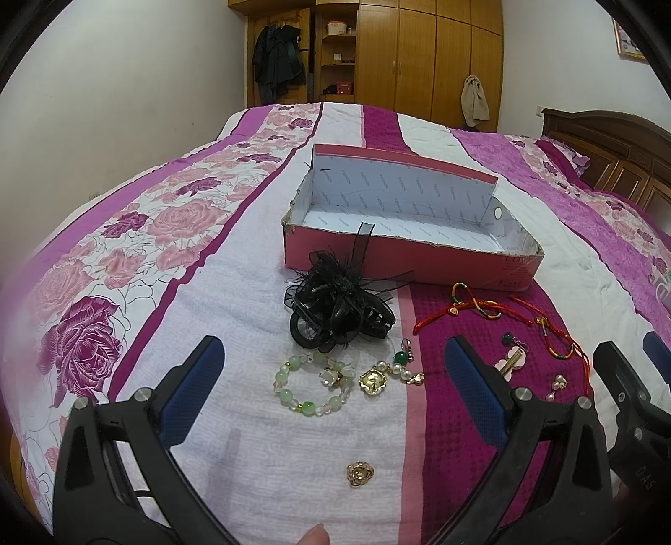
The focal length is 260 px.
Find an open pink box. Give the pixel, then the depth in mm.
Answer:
(402, 268), 220 mm

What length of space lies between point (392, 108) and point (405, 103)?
0.463 ft

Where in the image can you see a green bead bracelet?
(311, 383)

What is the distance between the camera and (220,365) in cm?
10.1

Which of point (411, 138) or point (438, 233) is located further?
point (411, 138)

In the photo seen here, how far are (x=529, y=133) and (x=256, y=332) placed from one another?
2.558m

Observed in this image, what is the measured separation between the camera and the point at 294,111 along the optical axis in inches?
42.45

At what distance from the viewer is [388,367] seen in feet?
0.524

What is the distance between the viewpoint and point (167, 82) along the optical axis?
1281 millimetres

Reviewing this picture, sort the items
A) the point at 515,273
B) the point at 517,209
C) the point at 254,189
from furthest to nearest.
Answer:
the point at 517,209
the point at 254,189
the point at 515,273

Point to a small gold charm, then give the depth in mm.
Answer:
(360,473), 106 mm

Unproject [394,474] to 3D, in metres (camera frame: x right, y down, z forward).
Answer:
(0.034, 0.113, 0.104)

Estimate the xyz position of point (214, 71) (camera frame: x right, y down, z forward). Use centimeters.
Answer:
(-115.7, -194.2, 180.8)

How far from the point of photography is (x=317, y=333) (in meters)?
0.168

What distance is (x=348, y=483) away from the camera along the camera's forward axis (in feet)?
0.333

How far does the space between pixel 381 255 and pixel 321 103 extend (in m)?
1.230

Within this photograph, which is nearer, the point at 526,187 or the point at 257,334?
the point at 257,334

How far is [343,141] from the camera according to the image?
0.842 meters

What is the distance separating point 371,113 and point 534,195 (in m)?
0.865

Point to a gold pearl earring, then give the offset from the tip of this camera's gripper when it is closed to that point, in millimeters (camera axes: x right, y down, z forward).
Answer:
(373, 382), offset (27, 38, 21)

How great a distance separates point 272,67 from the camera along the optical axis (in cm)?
216.0
